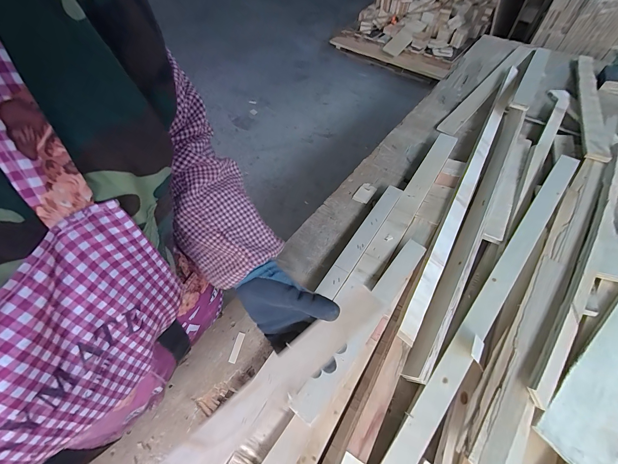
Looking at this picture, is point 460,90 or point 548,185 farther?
point 460,90

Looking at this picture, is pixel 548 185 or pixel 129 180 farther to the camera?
pixel 548 185

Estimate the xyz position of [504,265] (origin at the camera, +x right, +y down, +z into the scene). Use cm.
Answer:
(37.4, 6.5, 52.7)

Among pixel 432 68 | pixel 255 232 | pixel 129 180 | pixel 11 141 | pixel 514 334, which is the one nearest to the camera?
pixel 11 141

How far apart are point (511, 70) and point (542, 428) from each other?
3.805 ft

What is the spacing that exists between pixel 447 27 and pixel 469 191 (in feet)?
7.263

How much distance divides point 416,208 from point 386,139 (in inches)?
11.41

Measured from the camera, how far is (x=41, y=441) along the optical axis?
0.166 meters

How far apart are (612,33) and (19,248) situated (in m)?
2.554

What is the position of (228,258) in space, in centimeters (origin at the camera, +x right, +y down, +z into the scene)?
(-9.3, 3.1, 31.7)

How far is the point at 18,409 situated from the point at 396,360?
434 mm

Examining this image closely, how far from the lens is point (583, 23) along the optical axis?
157.8 cm

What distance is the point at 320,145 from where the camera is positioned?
1.727 meters

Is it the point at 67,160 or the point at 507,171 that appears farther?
the point at 507,171

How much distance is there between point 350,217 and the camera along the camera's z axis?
2.139ft

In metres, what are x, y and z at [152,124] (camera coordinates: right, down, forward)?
(-0.109, -0.075, 0.192)

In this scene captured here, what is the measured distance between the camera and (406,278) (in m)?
0.518

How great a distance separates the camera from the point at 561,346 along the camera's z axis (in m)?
0.423

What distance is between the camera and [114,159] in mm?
176

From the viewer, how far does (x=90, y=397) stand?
18.8 cm

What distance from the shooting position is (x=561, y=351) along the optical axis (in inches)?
16.52

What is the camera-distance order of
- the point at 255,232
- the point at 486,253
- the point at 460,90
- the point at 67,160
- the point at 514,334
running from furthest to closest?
the point at 460,90 > the point at 486,253 > the point at 514,334 > the point at 255,232 > the point at 67,160

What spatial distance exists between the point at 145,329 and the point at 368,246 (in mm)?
438
